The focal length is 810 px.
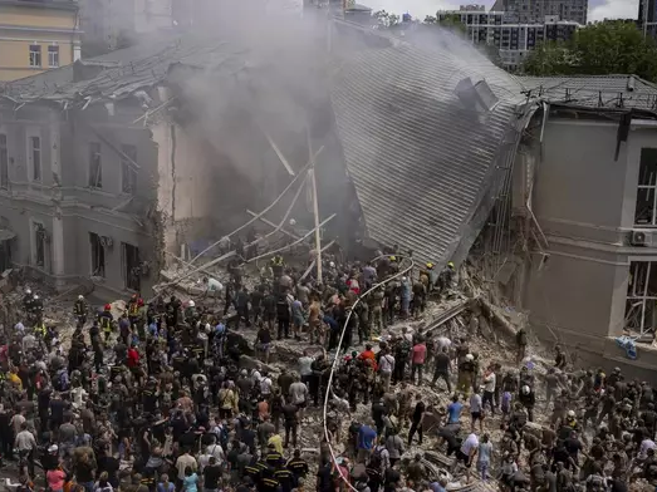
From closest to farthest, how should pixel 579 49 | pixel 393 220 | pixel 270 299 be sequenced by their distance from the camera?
pixel 270 299 < pixel 393 220 < pixel 579 49

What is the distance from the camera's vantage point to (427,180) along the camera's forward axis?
934 inches

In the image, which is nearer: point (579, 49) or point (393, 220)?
point (393, 220)

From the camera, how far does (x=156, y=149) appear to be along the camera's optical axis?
24.0m

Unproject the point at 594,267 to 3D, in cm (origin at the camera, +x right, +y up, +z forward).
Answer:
(713, -59, 2197)

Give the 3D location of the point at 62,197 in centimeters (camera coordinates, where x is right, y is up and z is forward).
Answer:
(-919, 167, 2782)

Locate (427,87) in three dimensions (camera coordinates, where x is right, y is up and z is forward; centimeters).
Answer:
(311, 499, 2559)

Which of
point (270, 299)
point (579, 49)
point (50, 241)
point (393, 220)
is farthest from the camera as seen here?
point (579, 49)

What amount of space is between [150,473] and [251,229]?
1195 cm

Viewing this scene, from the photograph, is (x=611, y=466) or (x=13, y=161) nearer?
(x=611, y=466)

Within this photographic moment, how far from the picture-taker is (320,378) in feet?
51.0

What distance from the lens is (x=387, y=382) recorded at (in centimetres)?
1573

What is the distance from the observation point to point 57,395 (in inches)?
613

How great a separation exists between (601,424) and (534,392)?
55.8 inches

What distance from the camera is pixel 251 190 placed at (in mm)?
26130

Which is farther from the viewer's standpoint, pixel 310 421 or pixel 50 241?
pixel 50 241

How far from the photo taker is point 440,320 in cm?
1905

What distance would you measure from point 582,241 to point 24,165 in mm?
19720

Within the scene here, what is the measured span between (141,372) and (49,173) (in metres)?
14.3

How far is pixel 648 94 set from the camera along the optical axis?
23.2m

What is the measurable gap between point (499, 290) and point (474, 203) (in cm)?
254

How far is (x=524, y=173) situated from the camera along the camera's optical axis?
73.7ft

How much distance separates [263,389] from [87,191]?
15.1 metres
